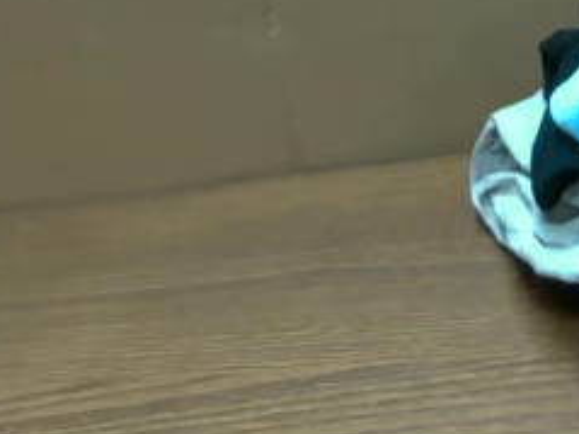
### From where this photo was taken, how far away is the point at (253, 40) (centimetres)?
The point at (253, 40) sits about 59.4cm away.

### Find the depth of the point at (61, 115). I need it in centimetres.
I'd say 64.6cm.

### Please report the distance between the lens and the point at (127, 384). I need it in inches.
17.3in.

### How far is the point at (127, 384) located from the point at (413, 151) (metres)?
Estimated: 0.305m.

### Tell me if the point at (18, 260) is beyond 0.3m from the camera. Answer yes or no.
Yes

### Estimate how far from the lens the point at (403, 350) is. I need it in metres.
0.418m or so.

